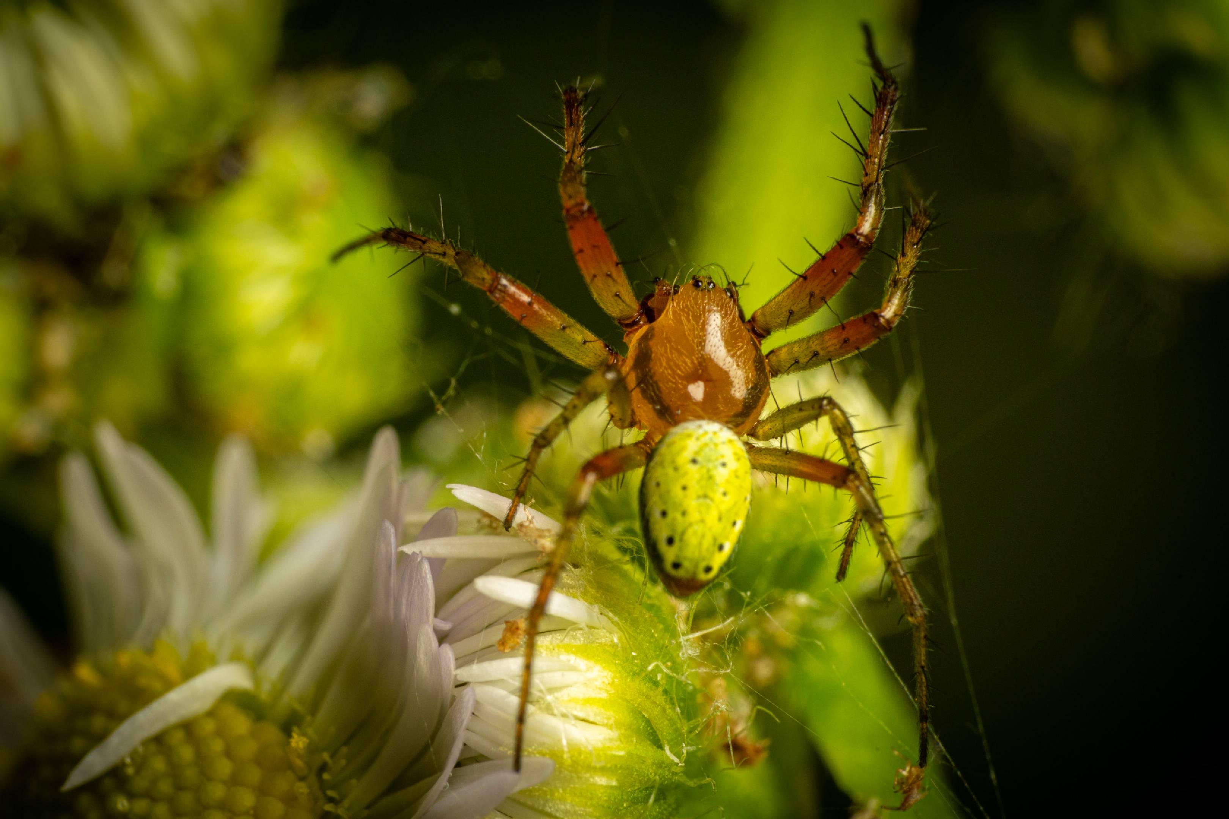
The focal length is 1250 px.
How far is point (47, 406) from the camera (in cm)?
2.8
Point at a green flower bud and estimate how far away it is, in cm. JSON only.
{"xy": [291, 296], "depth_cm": 2.7}
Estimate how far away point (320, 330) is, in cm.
2.7
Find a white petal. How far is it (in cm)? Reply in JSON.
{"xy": [354, 565], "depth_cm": 2.1}
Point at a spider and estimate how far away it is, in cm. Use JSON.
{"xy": [703, 388], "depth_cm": 2.0}
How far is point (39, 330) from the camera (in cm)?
2.8
